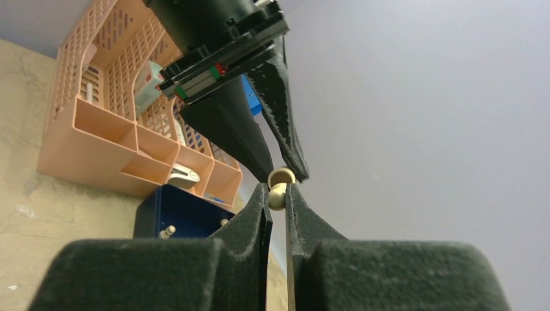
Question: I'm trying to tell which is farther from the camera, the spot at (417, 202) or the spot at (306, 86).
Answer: spot at (306, 86)

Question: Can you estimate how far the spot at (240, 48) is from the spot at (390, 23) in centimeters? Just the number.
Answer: 61.9

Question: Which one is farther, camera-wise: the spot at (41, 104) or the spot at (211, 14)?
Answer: spot at (41, 104)

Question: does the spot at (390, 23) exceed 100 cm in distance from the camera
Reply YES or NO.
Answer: NO

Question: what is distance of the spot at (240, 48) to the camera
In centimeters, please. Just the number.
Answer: 14.6

